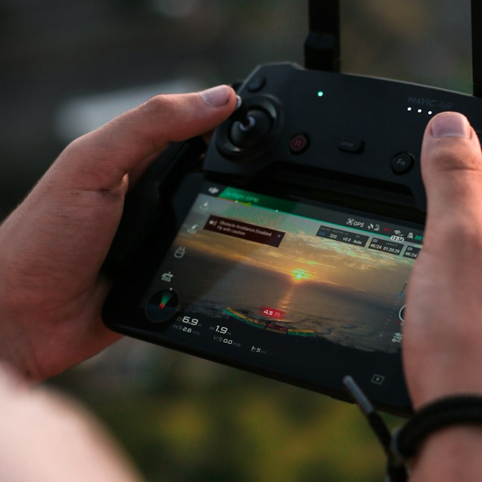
Looking at this photo, what's the depth of the screen display?
69.6 cm

